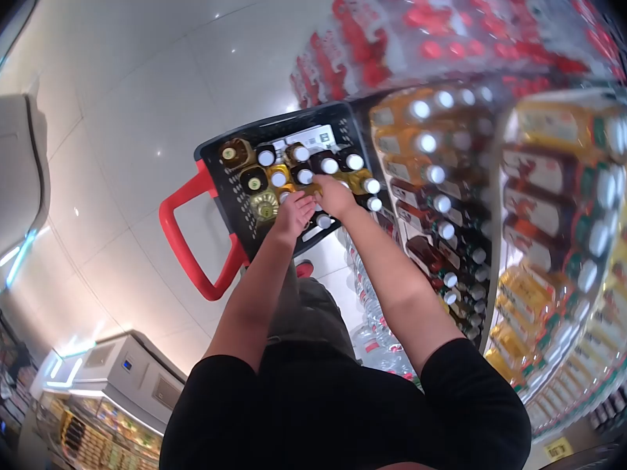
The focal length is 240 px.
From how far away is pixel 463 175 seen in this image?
519 mm

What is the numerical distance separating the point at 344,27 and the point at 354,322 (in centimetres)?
167.4

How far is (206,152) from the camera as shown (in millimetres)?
531

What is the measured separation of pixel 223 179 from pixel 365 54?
470 mm

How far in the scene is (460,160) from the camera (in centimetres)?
50.1

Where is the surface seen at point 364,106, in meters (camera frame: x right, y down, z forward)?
(0.202, -0.510, 0.845)

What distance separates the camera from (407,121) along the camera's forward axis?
19.73 inches

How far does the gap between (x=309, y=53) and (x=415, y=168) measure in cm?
51.0

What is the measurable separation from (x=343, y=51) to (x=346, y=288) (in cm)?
128.9

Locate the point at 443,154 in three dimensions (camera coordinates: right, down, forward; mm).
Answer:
(335, -209, 532)

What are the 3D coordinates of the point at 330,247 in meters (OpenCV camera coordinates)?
(0.095, 0.070, 1.340)

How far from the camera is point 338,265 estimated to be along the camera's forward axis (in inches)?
55.40

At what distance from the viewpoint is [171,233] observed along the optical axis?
13.77 inches

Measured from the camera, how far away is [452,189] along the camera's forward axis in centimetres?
57.7

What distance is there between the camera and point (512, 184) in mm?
296

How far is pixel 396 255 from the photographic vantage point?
0.368m
